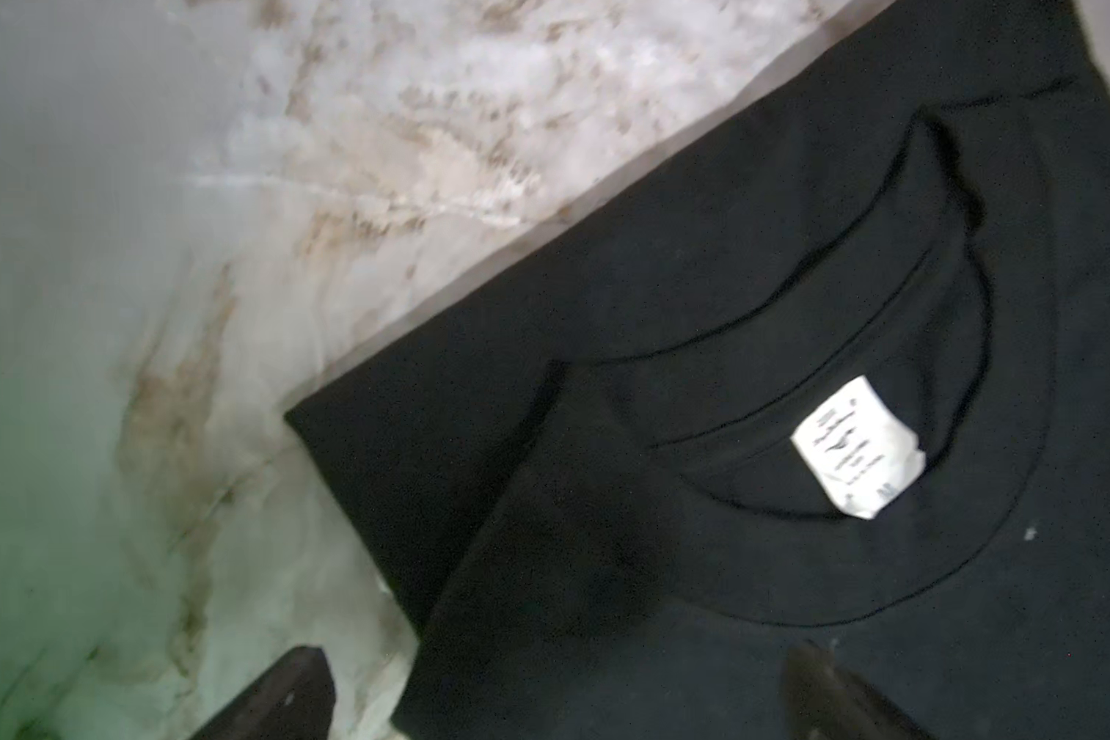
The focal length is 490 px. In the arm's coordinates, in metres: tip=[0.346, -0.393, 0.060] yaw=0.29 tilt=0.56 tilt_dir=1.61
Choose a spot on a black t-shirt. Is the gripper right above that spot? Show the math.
Black t-shirt: at (852, 275)
Spot straight below the gripper: (542, 615)
Error right in the picture: about 0.090 m
Error up in the picture: about 0.083 m
Picture right, in the arm's axes = (cos(yaw), sin(yaw)) = (cos(0.29), sin(0.29)) = (0.958, 0.286)
Picture up, in the arm's axes = (-sin(yaw), cos(yaw)) = (-0.286, 0.958)
Move = error right * picture right + error up * picture up = 0.090 * (0.958, 0.286) + 0.083 * (-0.286, 0.958) = (0.062, 0.105) m
Goal = tip + move = (0.346, -0.393) + (0.062, 0.105) = (0.408, -0.288) m
Distance to move = sqrt(0.062^2 + 0.105^2) = 0.122 m
Lined up (within 0.02 m)? 0.122 >= 0.02, so no
